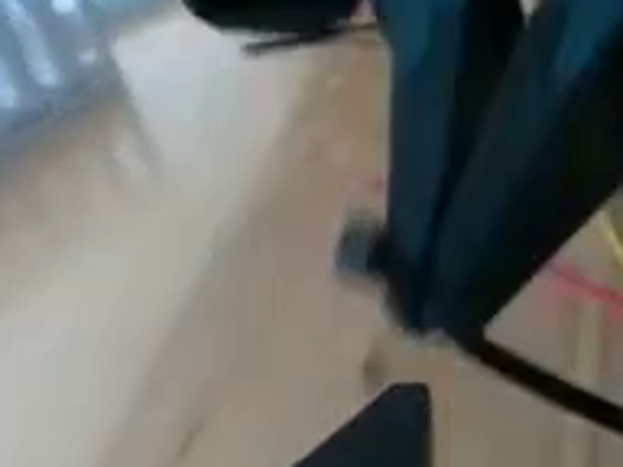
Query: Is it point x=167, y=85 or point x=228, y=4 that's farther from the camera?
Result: point x=167, y=85
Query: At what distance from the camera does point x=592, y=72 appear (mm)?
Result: 155 millimeters
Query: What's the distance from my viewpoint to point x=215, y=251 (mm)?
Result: 283 millimeters
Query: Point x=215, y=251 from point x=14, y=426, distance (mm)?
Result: 66 millimeters
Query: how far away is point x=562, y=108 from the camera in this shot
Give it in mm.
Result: 156 millimeters
